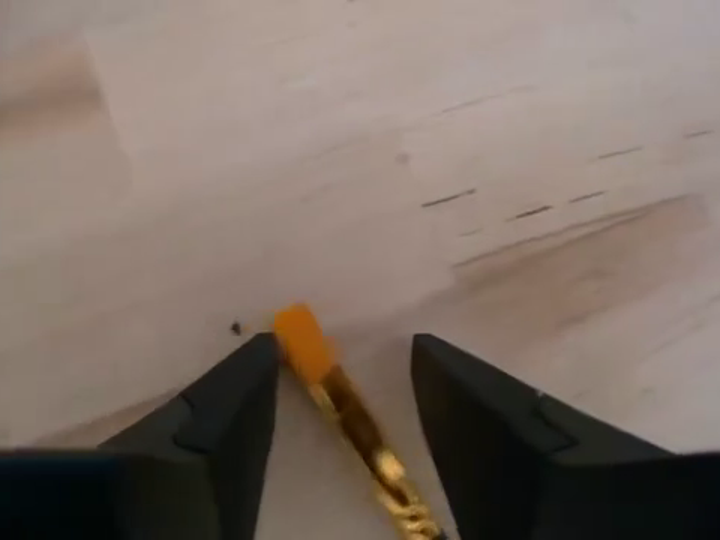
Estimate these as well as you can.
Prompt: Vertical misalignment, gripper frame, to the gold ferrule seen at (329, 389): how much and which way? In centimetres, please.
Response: Down by 0.4 cm

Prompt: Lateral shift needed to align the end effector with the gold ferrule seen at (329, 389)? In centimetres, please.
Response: Left by 0.4 cm

